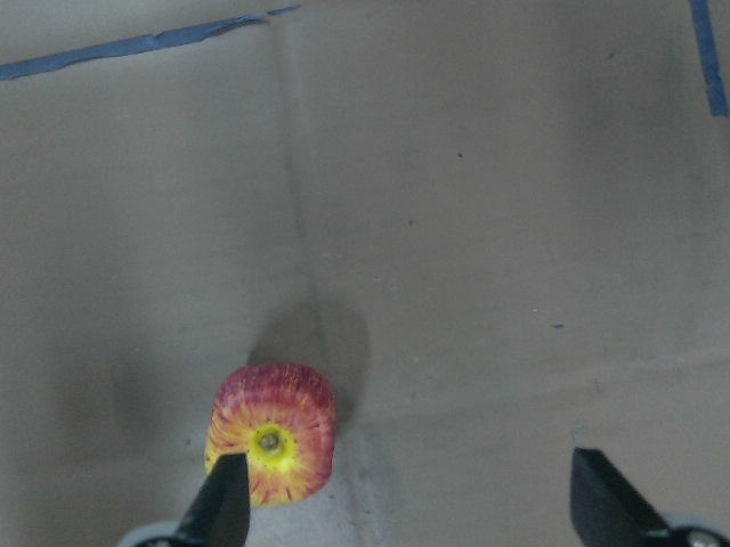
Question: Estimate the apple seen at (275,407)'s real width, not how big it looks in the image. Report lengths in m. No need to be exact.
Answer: 0.06 metres

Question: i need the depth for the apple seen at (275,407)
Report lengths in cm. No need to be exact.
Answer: 24 centimetres

